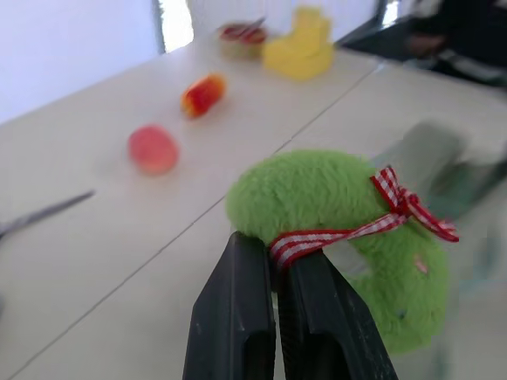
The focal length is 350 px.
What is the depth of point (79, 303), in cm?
32.0
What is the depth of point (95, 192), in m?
0.429
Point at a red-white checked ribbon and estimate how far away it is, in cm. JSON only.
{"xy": [292, 245], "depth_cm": 7.9}
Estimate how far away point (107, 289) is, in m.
0.331
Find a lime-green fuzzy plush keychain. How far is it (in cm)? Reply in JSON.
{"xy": [302, 190], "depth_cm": 8.8}
